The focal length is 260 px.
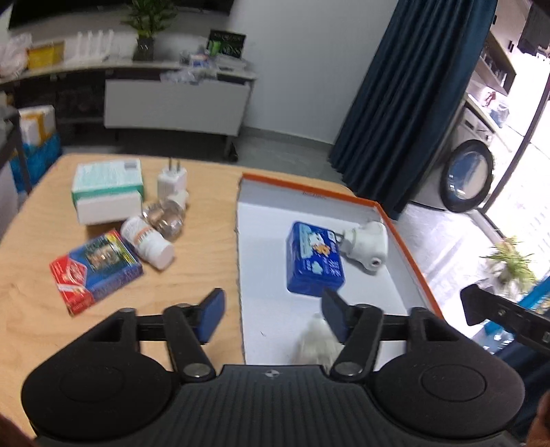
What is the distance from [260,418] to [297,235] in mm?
261

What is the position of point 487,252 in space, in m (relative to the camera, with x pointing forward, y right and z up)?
(1.654, 1.873, -0.158)

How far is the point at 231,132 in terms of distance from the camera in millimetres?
1063

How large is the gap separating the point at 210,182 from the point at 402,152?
1089mm

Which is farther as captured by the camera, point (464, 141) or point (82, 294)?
point (464, 141)

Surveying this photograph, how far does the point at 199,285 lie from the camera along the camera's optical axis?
0.249 metres

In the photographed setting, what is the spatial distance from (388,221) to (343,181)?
46.10 inches

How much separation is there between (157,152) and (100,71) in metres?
0.524

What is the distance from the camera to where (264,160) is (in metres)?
1.389

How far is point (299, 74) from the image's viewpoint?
4.375 ft

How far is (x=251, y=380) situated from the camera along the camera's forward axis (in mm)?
56

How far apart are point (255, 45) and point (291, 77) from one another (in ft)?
1.009

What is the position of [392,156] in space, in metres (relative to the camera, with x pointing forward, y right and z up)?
(1.156, 0.601, 0.395)

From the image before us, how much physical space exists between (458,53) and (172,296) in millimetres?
1375

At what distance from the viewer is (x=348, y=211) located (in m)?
0.400

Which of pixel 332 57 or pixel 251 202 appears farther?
pixel 332 57

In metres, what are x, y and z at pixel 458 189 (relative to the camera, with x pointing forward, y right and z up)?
(1.369, 1.230, 0.303)

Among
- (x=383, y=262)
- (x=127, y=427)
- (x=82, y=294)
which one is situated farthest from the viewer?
(x=383, y=262)

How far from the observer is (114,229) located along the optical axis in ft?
0.845

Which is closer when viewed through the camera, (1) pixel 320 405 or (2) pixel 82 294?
(1) pixel 320 405

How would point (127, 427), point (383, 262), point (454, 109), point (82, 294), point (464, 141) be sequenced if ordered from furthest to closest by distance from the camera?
point (464, 141) → point (454, 109) → point (383, 262) → point (82, 294) → point (127, 427)

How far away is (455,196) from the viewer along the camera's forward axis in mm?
1276

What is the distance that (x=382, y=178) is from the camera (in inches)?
48.29
